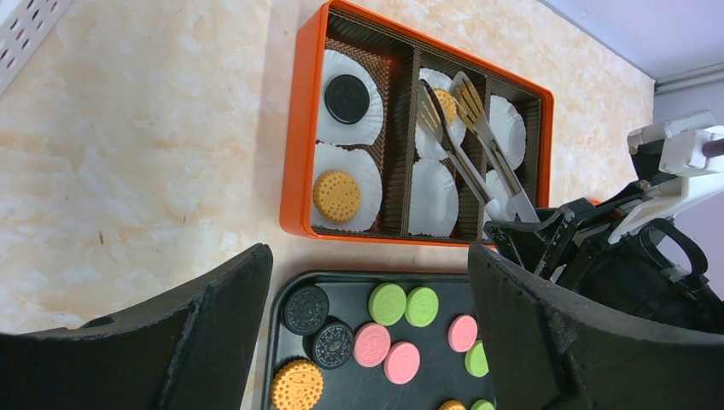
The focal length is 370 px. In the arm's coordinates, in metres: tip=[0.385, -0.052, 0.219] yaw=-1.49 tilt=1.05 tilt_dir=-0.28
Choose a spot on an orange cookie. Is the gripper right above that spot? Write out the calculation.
Orange cookie: pixel (297, 383)
Where the gripper would land: (245, 240)
Error right in the picture ≈ 0.049 m
Error up in the picture ≈ -0.129 m
Picture right, in the arm's axes = (cos(yaw), sin(yaw)) = (cos(-1.49), sin(-1.49)) = (0.081, -0.997)
Picture up, in the arm's axes = (-sin(yaw), cos(yaw)) = (0.997, 0.081)
Move = error right * picture right + error up * picture up = 0.049 * (0.081, -0.997) + (-0.129) * (0.997, 0.081) = (-0.125, -0.059) m
Goal = tip + move = (0.385, -0.052) + (-0.125, -0.059) = (0.260, -0.111) m
Distance to move = sqrt((-0.125)^2 + (-0.059)^2) = 0.138 m
Lined up (within 0.02 m)? 0.138 >= 0.02, so no
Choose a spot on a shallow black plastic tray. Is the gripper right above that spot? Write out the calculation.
Shallow black plastic tray: pixel (358, 386)
Where the gripper would land: (245, 240)
Error right in the picture ≈ 0.119 m
Error up in the picture ≈ -0.150 m
Picture right, in the arm's axes = (cos(yaw), sin(yaw)) = (cos(-1.49), sin(-1.49)) = (0.081, -0.997)
Picture up, in the arm's axes = (-sin(yaw), cos(yaw)) = (0.997, 0.081)
Move = error right * picture right + error up * picture up = 0.119 * (0.081, -0.997) + (-0.150) * (0.997, 0.081) = (-0.140, -0.131) m
Goal = tip + move = (0.385, -0.052) + (-0.140, -0.131) = (0.245, -0.183) m
Distance to move = sqrt((-0.140)^2 + (-0.131)^2) = 0.192 m
Lined up (within 0.02 m)? 0.192 >= 0.02, so no
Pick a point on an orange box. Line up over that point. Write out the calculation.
Orange box: pixel (340, 19)
Where the gripper would land: (245, 240)
Error right in the picture ≈ 0.065 m
Error up in the picture ≈ 0.197 m
Picture right, in the arm's axes = (cos(yaw), sin(yaw)) = (cos(-1.49), sin(-1.49)) = (0.081, -0.997)
Picture up, in the arm's axes = (-sin(yaw), cos(yaw)) = (0.997, 0.081)
Move = error right * picture right + error up * picture up = 0.065 * (0.081, -0.997) + 0.197 * (0.997, 0.081) = (0.202, -0.049) m
Goal = tip + move = (0.385, -0.052) + (0.202, -0.049) = (0.587, -0.101) m
Distance to move = sqrt(0.202^2 + (-0.049)^2) = 0.208 m
Lined up before the move (within 0.02 m)? 0.208 >= 0.02, so no
